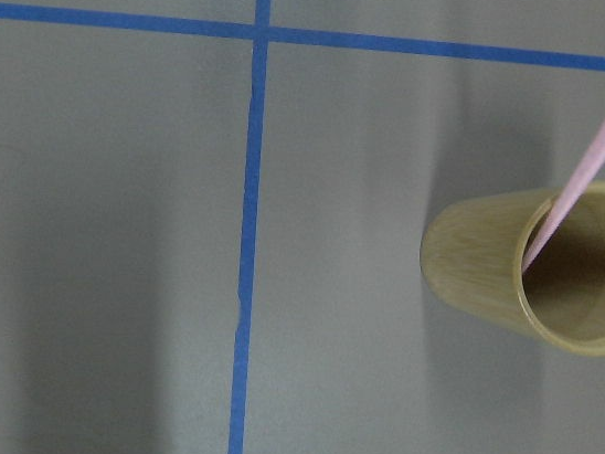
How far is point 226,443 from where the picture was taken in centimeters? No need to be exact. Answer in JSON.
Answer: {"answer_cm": 35}
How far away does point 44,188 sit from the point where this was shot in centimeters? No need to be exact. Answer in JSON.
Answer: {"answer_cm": 34}
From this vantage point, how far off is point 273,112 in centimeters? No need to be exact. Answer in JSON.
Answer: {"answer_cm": 36}
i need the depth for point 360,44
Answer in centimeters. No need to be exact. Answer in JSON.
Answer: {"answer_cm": 36}
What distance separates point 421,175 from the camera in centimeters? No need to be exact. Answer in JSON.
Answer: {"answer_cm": 37}
